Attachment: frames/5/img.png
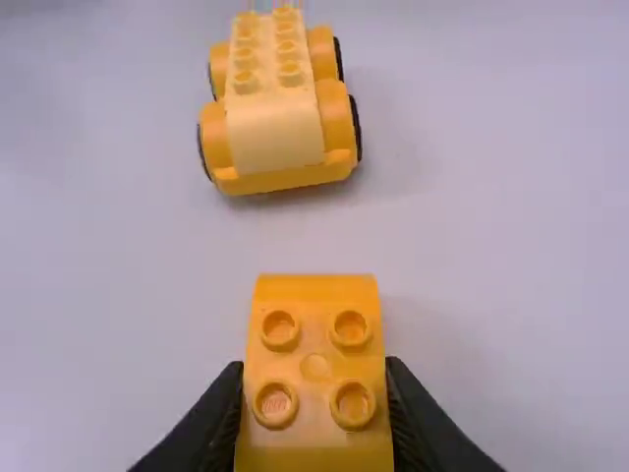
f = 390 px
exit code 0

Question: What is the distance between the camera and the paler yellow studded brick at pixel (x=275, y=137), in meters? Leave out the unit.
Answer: 0.131

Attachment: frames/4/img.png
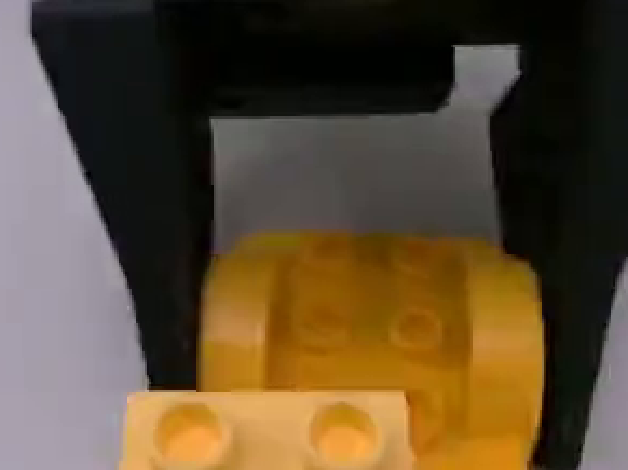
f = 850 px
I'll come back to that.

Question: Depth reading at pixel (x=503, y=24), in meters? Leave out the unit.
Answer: 0.141

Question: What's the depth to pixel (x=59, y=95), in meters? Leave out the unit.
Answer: 0.125

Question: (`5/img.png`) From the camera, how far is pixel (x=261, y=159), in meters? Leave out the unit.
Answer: 0.134

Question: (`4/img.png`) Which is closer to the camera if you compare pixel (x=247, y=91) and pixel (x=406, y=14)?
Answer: pixel (x=406, y=14)

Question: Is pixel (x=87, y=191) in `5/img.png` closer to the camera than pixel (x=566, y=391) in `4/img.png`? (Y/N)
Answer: N

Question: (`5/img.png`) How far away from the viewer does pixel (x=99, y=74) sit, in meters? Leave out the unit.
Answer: 0.239

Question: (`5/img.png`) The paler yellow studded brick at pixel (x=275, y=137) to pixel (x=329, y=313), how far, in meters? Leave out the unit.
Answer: 0.068

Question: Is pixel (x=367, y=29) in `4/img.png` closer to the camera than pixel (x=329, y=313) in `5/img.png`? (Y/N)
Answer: N

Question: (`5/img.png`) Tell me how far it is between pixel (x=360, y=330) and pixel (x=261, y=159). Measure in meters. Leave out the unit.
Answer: 0.072

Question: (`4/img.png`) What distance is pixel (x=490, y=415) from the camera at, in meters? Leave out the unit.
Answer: 0.132

